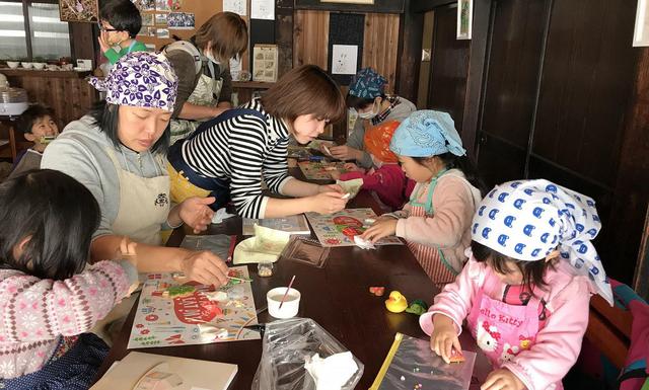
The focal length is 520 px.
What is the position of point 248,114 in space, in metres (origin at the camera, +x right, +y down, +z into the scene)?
(-0.31, -0.33, 2.16)

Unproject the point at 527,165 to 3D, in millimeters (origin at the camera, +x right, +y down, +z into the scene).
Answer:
(1272, -184, 3262)

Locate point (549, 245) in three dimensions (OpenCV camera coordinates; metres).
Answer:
(0.58, 0.13, 1.35)

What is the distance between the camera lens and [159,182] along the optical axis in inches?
78.5

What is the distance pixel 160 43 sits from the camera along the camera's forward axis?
5.47 metres

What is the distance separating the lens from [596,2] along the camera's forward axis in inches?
99.0

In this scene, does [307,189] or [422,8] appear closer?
[307,189]

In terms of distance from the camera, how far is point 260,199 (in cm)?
218

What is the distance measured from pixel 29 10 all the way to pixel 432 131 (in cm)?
606

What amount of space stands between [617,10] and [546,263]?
1.51 m

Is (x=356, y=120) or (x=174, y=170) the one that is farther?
(x=356, y=120)

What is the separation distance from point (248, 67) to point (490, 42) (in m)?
2.61

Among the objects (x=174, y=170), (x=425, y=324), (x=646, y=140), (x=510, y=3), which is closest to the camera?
(x=425, y=324)

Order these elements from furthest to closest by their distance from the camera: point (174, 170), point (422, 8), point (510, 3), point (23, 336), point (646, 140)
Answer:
point (422, 8)
point (510, 3)
point (174, 170)
point (646, 140)
point (23, 336)

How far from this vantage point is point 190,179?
92.6 inches

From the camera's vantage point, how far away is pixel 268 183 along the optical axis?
104 inches

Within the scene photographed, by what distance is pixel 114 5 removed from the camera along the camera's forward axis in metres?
3.23

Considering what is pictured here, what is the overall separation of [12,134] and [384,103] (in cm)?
393

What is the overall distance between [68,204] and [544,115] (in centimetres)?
263

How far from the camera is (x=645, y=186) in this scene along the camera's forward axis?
1987mm

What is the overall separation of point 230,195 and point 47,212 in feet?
3.59

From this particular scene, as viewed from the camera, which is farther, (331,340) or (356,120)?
(356,120)

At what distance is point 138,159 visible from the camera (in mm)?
1936
